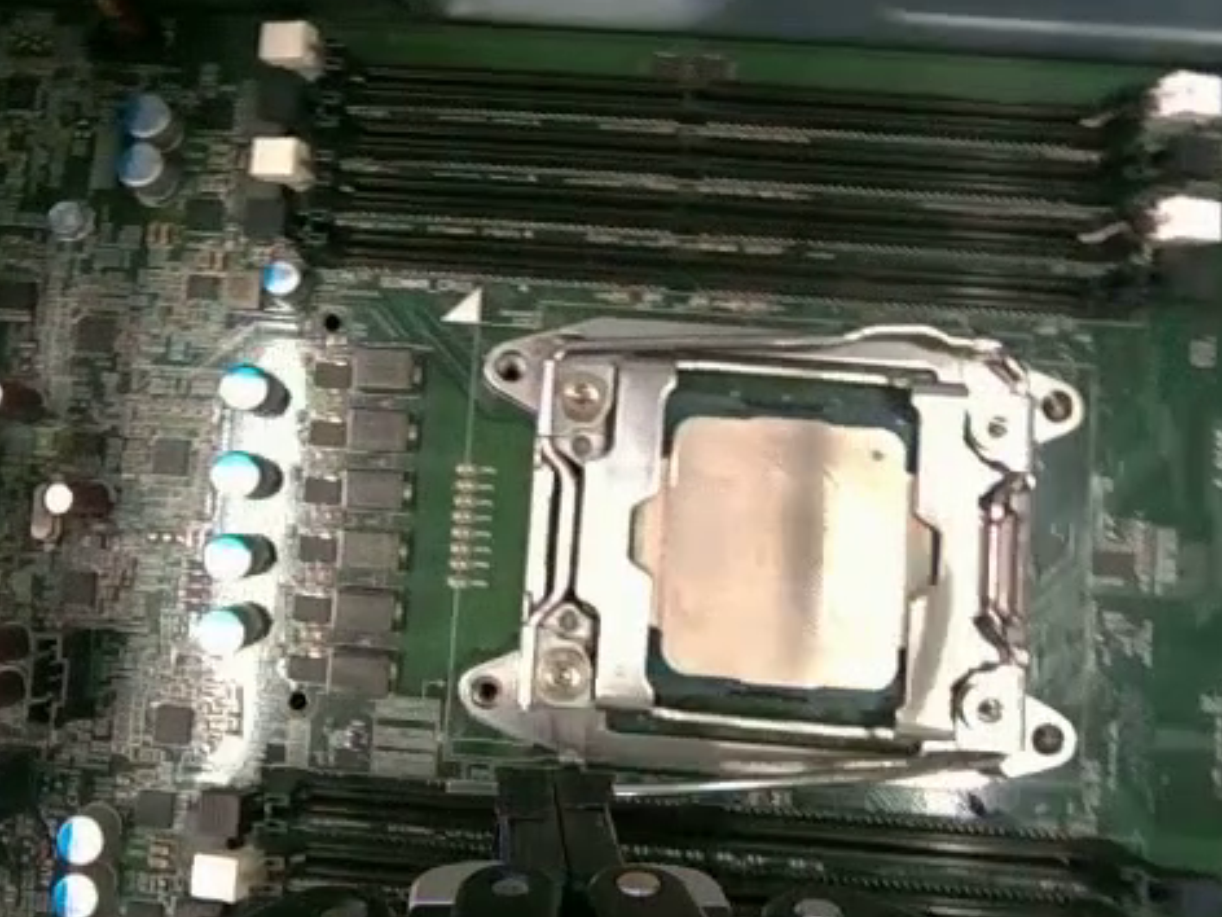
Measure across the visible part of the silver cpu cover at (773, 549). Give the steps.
Actual span ≈ 8.1 cm
Edge pixels: (531, 542), (1022, 557)
Span in the image = sqrt((1022 - 531)^2 + (557 - 542)^2) = 491 px
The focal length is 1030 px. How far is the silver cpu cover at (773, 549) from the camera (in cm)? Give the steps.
Distance from the camera = focal length * actual span / span in the image = 1030 * 8.1 / 491 = 17.0 cm
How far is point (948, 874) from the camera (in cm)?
16.8
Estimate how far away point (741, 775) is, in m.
0.17
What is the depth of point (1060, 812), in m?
0.17
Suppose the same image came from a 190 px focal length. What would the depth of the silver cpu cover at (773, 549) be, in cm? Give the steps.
Distance from the camera = focal length * actual span / span in the image = 190 * 8.1 / 491 = 3.1 cm
